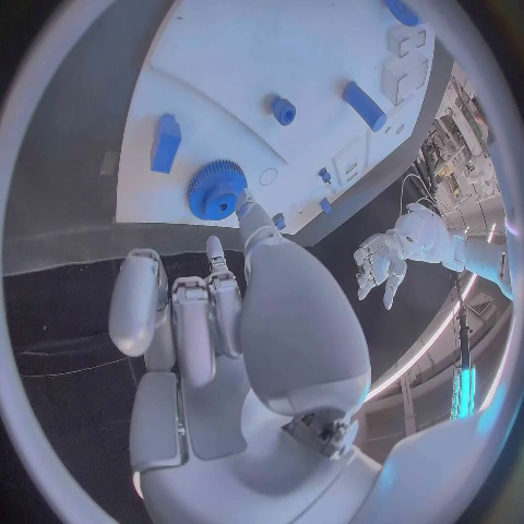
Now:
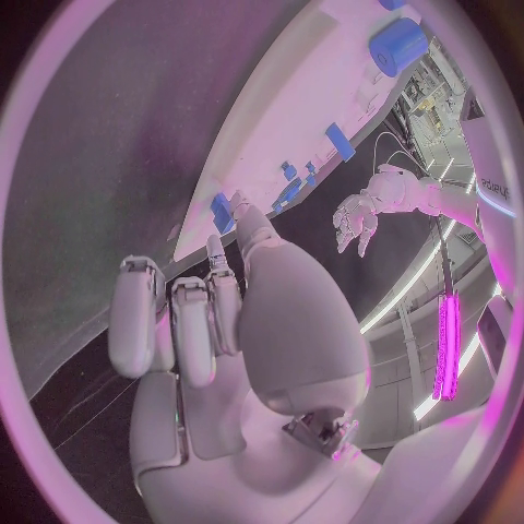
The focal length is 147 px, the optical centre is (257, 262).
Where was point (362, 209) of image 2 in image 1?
[389, 251]
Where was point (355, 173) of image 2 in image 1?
[374, 226]
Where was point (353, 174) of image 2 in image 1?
[371, 227]
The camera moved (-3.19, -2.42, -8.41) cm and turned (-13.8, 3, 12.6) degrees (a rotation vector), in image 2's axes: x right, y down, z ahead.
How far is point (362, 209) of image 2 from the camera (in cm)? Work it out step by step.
Match in image 1: (389, 251)
Lens distortion: too large to triangulate
Depth by eye ≈ 30.8 cm
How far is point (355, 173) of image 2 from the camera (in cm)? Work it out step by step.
Match in image 1: (374, 226)
Lens distortion: too large to triangulate
Depth by eye ≈ 74.9 cm
